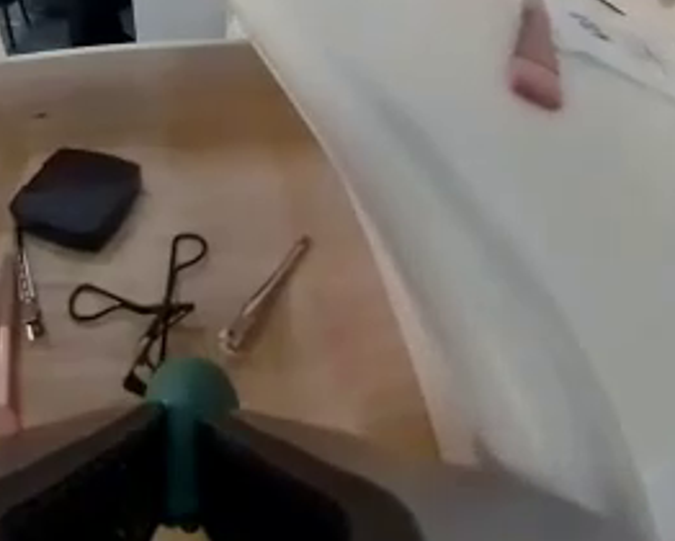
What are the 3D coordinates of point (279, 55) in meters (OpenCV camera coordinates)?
(-0.015, -0.069, 0.114)

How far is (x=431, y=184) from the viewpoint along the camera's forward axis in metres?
0.078

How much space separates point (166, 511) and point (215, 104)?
0.231 metres

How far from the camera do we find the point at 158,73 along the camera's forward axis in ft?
0.677

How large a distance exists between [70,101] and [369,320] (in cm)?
23.1

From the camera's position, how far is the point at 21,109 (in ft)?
0.606

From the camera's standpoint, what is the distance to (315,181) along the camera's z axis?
26.0 cm

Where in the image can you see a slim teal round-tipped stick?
(191,400)

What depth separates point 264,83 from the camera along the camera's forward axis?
237 millimetres

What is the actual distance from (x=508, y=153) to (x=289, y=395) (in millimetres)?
140

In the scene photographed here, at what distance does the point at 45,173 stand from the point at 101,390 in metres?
0.143

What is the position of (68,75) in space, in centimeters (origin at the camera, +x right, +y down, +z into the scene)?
(-16.2, -12.4, 18.4)

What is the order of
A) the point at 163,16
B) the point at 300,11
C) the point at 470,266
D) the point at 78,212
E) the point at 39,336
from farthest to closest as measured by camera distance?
the point at 163,16
the point at 78,212
the point at 39,336
the point at 300,11
the point at 470,266

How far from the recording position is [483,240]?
71mm

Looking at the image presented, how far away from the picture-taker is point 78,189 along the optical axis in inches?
7.51

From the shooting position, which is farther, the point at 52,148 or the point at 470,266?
the point at 52,148

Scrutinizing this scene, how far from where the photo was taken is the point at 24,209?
0.172 meters

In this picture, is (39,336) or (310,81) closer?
(310,81)
